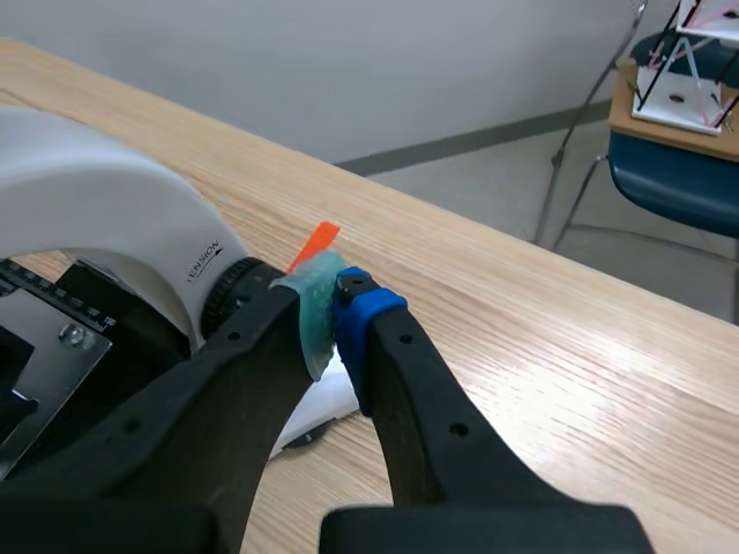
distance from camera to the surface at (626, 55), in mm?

approx. 1137 millimeters

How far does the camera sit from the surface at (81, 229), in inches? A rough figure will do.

approx. 6 inches

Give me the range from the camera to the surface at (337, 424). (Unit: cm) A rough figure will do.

approx. 35 centimeters

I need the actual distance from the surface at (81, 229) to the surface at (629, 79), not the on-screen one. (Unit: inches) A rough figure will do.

approx. 46 inches

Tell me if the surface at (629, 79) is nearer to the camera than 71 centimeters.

no

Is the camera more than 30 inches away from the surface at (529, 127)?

yes

